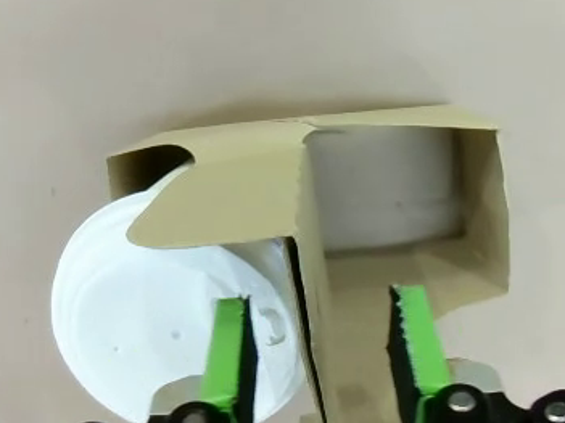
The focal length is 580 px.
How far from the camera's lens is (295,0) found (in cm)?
32.1

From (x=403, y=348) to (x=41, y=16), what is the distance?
304 millimetres

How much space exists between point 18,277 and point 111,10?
187 mm

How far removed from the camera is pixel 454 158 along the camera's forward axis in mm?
341

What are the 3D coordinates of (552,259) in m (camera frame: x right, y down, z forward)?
(0.177, 0.033, 0.355)

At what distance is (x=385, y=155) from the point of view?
342mm

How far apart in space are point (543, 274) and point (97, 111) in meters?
0.30

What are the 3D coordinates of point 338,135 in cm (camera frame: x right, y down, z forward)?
(3.3, -4.4, 33.9)

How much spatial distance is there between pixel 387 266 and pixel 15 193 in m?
0.24

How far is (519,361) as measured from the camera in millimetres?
373

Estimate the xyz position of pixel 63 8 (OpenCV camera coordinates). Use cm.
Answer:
(-13.4, -12.3, 32.5)

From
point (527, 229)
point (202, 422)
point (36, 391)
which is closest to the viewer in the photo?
point (202, 422)

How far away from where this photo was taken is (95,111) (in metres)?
0.34

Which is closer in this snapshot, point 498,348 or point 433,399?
point 433,399

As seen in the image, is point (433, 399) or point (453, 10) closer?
point (433, 399)

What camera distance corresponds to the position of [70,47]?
33.1cm

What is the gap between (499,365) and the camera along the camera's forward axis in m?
0.37

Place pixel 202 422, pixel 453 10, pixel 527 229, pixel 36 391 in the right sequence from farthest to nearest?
pixel 36 391
pixel 527 229
pixel 453 10
pixel 202 422

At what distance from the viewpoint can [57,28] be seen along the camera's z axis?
32.8 centimetres

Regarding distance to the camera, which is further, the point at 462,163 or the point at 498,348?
the point at 498,348

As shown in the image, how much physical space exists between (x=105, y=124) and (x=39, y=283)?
11.9 cm

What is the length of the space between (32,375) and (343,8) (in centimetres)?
32.7

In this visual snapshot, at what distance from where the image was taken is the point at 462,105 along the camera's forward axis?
1.094ft
